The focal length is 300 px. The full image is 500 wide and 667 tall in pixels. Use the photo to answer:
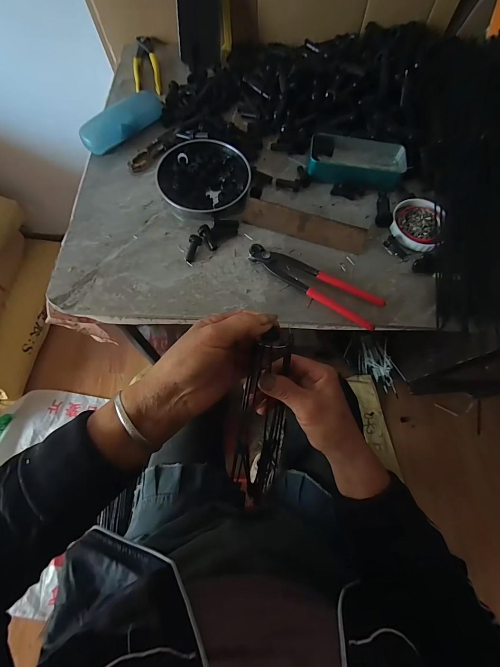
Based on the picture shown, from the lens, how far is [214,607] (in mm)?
266

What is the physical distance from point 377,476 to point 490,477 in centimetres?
112.1

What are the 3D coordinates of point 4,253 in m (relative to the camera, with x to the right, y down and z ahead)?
(-0.824, -0.269, 1.010)

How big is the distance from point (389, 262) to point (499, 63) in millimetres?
419

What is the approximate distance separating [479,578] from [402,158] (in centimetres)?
135.5

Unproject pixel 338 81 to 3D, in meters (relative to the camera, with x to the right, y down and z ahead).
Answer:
(0.160, -0.453, 0.540)

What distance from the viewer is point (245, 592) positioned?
0.975 ft

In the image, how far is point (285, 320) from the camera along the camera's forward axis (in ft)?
1.36

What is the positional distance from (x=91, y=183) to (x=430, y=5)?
2.318 ft

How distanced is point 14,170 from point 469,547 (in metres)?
2.09

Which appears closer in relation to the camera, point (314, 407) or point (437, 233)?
point (314, 407)

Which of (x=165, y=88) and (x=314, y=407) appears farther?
(x=165, y=88)

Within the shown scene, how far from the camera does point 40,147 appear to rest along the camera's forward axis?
43.74 inches

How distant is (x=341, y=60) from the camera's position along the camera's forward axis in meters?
0.57

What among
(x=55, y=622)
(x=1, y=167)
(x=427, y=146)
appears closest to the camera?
(x=55, y=622)

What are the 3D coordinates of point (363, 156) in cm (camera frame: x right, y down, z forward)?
(19.3, -30.0, 51.0)

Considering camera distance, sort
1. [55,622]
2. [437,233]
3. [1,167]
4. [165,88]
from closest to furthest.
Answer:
[55,622] → [437,233] → [165,88] → [1,167]

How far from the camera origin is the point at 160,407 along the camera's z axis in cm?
24.1

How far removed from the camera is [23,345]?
107.2 centimetres

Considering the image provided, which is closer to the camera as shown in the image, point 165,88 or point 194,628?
point 194,628

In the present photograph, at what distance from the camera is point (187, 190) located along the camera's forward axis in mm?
462

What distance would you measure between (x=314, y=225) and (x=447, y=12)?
0.54m

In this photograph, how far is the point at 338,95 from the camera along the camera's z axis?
0.54 meters
